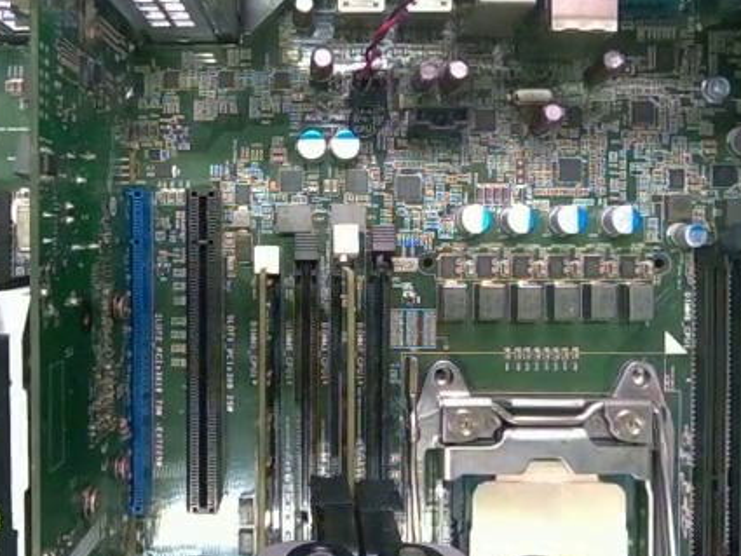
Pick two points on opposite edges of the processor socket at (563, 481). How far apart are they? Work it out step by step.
Actual size ~ 7.5 cm
Opposite edges: (410, 479), (677, 483)
Size in the image = sqrt((677 - 410)**2 + (483 - 479)**2) = 267 px
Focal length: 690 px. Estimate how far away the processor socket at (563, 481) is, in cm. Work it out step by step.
Distance = focal length * actual size / size in the image = 690 * 7.5 / 267 = 19.4 cm
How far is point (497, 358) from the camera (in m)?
0.198
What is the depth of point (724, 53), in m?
0.197
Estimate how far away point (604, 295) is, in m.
0.191
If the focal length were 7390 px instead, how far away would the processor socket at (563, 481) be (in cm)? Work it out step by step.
Distance = focal length * actual size / size in the image = 7390 * 7.5 / 267 = 207.6 cm
